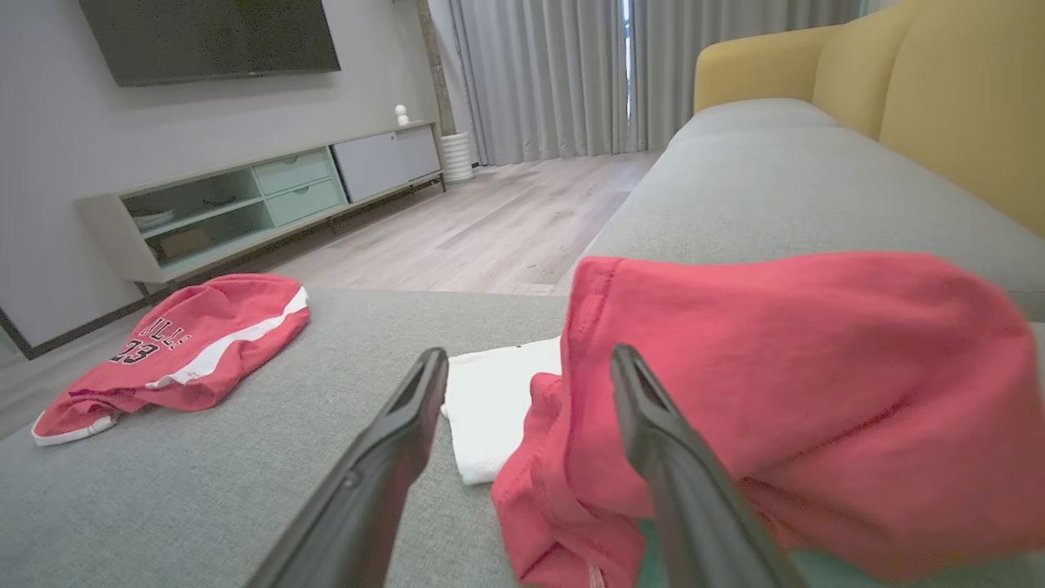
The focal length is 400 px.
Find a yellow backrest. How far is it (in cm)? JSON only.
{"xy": [963, 119], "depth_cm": 67.8}
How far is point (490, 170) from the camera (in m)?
3.573
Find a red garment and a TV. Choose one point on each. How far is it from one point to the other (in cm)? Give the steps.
Red garment: pixel (248, 311), depth ≈ 45.2 cm
TV: pixel (172, 42), depth ≈ 165.3 cm
Offset across the image ≈ 172.0 cm
Depth offset = 165.3 - 45.2 = 120.1 cm
Distance = sqrt(offset across the image^2 + depth offset^2) = sqrt(172.0^2 + 120.1^2) = 209.8 cm
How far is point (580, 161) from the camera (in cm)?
330.5
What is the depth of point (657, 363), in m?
0.148
